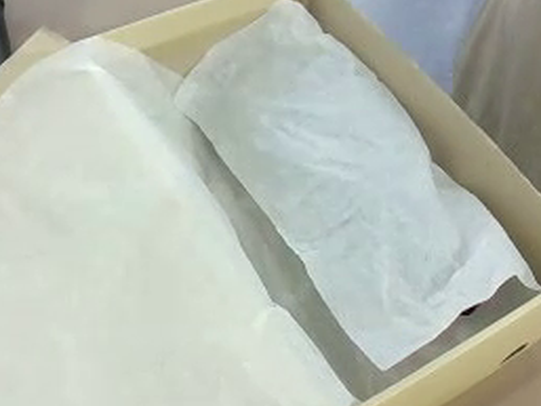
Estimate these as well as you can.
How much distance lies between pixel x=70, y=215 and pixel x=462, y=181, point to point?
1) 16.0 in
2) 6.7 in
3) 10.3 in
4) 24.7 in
3) 10.3 in
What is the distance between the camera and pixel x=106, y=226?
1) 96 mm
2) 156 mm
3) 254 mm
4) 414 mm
4) 414 mm
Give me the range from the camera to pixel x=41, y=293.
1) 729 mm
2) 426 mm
2) 426 mm
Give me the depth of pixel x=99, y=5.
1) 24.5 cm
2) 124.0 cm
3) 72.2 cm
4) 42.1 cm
3) 72.2 cm
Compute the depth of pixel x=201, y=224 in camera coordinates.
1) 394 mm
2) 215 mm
1) 394 mm
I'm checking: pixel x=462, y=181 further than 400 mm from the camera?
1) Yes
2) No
1) Yes
